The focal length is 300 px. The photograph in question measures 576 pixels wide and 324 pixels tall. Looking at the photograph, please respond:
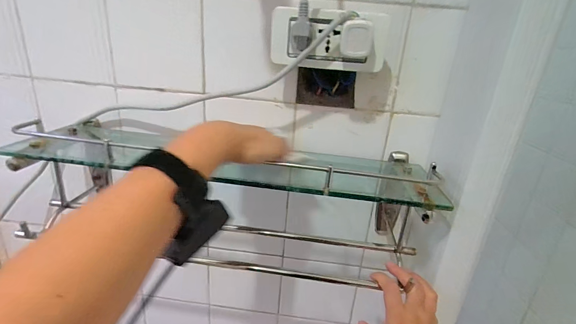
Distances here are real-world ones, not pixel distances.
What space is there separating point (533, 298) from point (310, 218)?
95.7 cm

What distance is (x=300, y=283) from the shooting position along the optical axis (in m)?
0.626

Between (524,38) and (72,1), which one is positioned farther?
(72,1)

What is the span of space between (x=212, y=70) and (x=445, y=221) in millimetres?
420

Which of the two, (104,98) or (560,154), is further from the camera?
(560,154)

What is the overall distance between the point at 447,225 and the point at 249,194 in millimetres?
333

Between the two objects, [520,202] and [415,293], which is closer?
[415,293]

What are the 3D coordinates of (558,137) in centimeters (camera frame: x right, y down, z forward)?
(89.2, -8.0, 99.5)

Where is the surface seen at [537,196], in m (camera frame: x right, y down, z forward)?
(0.861, 0.118, 1.043)

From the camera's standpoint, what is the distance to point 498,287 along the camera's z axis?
113.1 cm

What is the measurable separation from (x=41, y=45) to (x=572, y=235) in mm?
1324

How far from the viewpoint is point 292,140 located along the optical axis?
519 mm

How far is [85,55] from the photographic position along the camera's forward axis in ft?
1.667

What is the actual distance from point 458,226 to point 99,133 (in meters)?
0.600

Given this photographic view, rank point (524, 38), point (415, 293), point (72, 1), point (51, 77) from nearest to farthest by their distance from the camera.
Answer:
point (524, 38), point (415, 293), point (72, 1), point (51, 77)

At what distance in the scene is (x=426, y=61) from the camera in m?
0.461

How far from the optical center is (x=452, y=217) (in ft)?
1.324

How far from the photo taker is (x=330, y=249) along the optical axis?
1.949ft

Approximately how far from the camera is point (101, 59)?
1.667 ft

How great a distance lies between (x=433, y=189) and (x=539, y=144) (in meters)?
0.960

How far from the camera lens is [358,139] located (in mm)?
504

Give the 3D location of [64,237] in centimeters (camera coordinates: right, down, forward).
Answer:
(-13.4, 4.6, 18.1)

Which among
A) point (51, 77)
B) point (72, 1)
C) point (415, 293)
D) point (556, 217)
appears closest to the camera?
point (415, 293)
